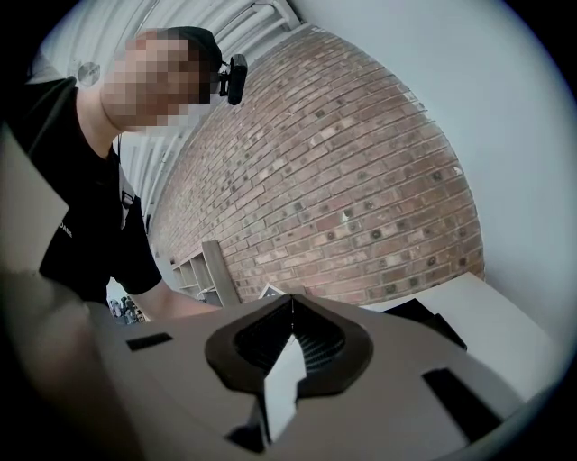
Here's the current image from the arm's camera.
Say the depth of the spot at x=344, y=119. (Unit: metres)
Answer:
~0.463m
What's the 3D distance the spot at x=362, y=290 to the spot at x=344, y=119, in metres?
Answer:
~0.727m
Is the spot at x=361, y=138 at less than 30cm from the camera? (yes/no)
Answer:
no
